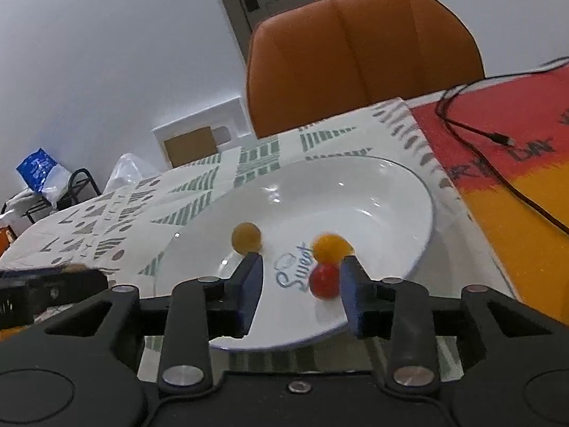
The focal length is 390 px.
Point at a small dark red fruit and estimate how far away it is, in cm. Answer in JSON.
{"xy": [324, 280], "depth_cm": 24.1}
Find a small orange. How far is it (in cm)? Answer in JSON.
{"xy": [330, 247], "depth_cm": 25.5}
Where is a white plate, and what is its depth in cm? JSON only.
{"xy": [374, 202], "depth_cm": 30.0}
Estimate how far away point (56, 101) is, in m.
1.70
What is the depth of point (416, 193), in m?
0.26
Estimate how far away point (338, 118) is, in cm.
53.7
